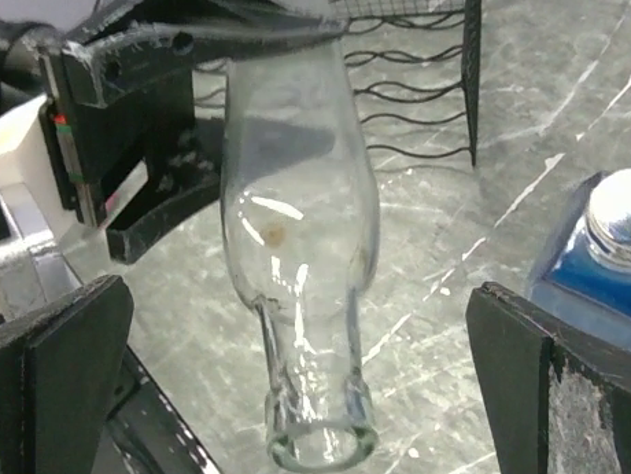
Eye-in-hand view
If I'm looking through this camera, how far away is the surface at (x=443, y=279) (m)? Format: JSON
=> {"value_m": 0.548}
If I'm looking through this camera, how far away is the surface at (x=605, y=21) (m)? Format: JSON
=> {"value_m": 0.605}
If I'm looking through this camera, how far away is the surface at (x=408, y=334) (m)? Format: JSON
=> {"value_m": 0.538}
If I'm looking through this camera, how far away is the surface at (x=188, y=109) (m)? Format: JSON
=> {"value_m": 0.305}
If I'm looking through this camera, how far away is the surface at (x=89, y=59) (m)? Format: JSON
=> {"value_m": 0.201}
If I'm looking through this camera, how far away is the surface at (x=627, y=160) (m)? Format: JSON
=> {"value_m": 0.545}
